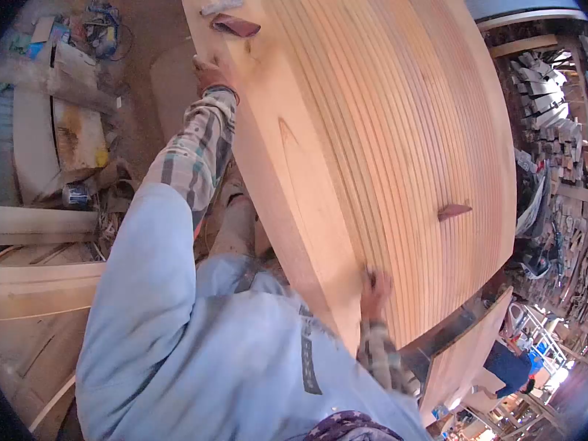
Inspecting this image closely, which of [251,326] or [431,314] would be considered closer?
[251,326]

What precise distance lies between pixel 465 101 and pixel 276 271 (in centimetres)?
80.8

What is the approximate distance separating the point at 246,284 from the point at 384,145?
1.489 feet

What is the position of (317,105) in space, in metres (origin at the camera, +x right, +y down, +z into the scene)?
(0.049, -0.247, 0.441)

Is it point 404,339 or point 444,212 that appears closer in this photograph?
point 444,212

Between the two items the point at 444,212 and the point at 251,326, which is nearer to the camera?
the point at 251,326

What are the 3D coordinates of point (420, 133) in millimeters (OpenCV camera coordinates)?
(340, -233, 503)

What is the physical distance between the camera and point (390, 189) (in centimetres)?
52.4

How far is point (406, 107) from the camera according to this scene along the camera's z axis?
18.78 inches

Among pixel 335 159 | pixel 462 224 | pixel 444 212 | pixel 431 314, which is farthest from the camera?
pixel 431 314

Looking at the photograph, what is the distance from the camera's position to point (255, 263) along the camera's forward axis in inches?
21.80

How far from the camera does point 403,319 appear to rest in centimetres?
66.8

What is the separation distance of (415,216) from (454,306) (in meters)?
0.547

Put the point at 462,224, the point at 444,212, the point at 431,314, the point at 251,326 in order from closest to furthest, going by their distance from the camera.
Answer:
the point at 251,326, the point at 444,212, the point at 462,224, the point at 431,314

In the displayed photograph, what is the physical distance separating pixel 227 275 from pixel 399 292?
505 mm

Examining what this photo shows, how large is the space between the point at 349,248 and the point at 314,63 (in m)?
0.446

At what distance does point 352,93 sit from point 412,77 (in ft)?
0.678

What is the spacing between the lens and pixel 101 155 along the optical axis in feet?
2.790

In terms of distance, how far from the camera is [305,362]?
9.99 inches

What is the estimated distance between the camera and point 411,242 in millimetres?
581

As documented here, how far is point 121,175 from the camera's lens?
2.993ft

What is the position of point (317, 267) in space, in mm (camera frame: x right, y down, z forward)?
(57, 115, 536)

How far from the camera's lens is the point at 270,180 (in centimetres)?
46.6
